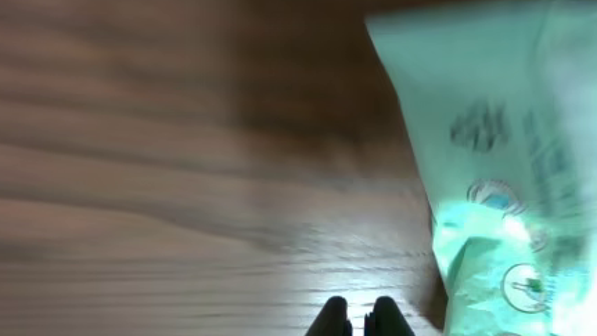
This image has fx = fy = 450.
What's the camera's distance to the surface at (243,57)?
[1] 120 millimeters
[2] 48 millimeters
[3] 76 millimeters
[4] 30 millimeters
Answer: 1
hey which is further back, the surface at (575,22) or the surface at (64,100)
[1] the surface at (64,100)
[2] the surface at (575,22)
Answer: 1
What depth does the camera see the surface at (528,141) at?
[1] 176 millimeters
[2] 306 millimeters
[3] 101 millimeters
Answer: 3
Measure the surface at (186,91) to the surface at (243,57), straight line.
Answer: 18 millimeters.
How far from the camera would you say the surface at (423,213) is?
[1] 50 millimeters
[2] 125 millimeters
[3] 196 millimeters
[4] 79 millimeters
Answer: 2
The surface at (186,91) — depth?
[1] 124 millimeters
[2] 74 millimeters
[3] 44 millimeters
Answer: 1
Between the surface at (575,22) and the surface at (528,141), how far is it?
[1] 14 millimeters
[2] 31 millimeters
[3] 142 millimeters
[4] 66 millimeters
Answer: 2
